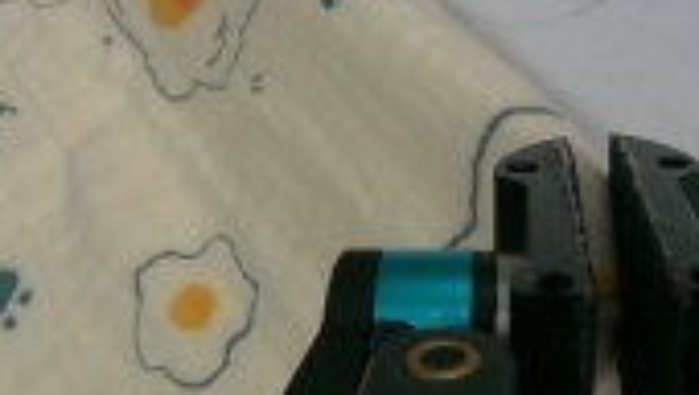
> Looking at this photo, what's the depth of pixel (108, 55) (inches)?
It's about 9.3 inches away.
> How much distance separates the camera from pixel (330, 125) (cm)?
18.2 centimetres, roughly.
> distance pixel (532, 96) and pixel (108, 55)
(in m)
Around 0.129 metres.
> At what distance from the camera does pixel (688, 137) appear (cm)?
15.4 centimetres or so.
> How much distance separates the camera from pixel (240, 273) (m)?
Around 0.188 metres.
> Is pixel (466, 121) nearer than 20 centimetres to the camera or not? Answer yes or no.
Yes.
